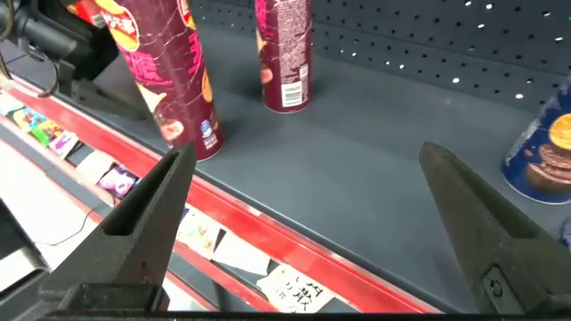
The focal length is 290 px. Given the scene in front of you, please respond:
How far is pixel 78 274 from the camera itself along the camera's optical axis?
0.205ft

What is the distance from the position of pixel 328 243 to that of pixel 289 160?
10.4 centimetres

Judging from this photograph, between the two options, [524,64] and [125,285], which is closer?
[125,285]

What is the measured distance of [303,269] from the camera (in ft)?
0.866

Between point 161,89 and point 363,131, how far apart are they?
22.2cm

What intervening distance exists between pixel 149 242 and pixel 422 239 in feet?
0.771

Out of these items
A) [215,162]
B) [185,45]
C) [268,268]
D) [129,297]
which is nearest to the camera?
[129,297]

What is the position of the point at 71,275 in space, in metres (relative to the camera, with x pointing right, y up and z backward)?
(-0.045, -0.024, -0.062)

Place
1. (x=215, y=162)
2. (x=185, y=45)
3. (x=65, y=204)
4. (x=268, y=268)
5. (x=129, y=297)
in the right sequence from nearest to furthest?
(x=129, y=297), (x=185, y=45), (x=215, y=162), (x=268, y=268), (x=65, y=204)

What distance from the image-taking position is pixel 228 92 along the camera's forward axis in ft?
1.382

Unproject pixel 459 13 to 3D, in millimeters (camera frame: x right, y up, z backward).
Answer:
(204, 172, -337)

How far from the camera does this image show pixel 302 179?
30.4cm

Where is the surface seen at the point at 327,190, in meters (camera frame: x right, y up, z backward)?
(0.044, -0.029, -0.293)

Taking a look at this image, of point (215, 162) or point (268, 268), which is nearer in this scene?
point (215, 162)

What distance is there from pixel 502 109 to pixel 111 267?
439 millimetres

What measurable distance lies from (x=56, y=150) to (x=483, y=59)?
3.672 feet

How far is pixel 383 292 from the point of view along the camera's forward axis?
0.755 ft

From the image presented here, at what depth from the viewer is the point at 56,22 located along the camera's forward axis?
0.308 meters

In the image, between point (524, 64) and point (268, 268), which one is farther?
point (268, 268)

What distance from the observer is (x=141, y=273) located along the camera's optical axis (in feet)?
0.242

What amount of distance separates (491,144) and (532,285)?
313 millimetres

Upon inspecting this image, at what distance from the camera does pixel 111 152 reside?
391mm

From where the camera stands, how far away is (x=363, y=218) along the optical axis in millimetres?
268
